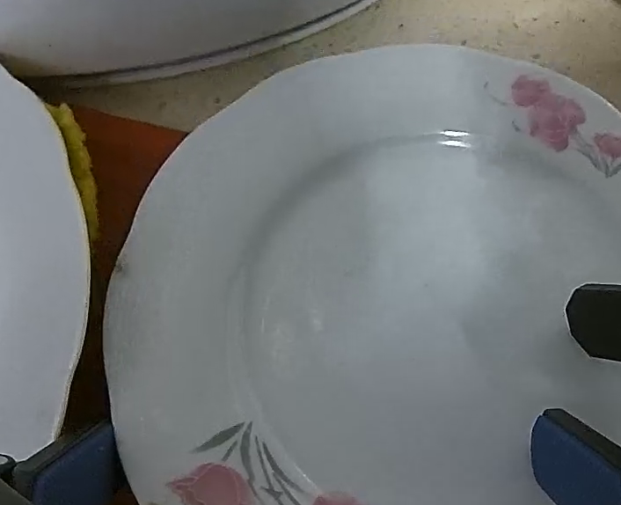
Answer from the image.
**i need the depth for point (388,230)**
About 6.8 inches.

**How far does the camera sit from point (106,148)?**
About 7.4 inches.

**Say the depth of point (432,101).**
About 7.4 inches.

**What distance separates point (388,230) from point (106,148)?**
About 3.4 inches.

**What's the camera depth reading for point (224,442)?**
About 5.6 inches.

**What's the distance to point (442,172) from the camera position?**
About 7.1 inches.

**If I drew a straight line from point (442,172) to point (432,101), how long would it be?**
About 0.9 inches.

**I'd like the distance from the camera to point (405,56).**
About 7.5 inches.

